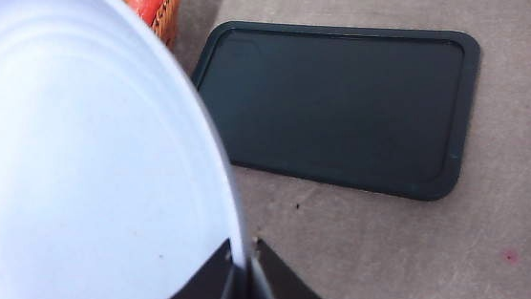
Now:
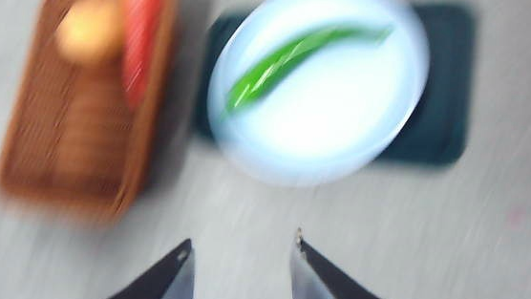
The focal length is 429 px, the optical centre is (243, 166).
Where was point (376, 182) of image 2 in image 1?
[362, 204]
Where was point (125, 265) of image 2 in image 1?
hidden
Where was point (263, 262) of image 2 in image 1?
hidden
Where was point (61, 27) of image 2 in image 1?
hidden
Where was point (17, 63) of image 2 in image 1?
hidden
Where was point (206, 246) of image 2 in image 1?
hidden
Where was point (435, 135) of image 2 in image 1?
[429, 161]
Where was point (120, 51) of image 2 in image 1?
hidden
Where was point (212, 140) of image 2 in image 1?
hidden
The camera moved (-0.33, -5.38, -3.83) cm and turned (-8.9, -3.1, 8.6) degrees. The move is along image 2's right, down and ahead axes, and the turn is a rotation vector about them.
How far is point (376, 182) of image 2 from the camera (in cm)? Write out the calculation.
Match in image 1: (362, 204)
Lens distortion: small
Corrected for the turn = (362, 204) rotated by (8.9, 3.1, -8.6) degrees = (387, 117)
Parallax in y = 117 − 182 = -65 px
Pixels from centre = 117 − 166 = -49 px
Depth = (focal length × move down − pixels from centre × move ahead) / parallax = (429 × (-5.38) − (-49) × (-3.83)) / (-65) = (-2308.02 − 187.67) / (-65) = -2495.69 / (-65) = 38.4 cm
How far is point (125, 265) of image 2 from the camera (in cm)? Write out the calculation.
Match in image 1: hidden, so can't triangulate
Depth by eye ≈ 47.0 cm
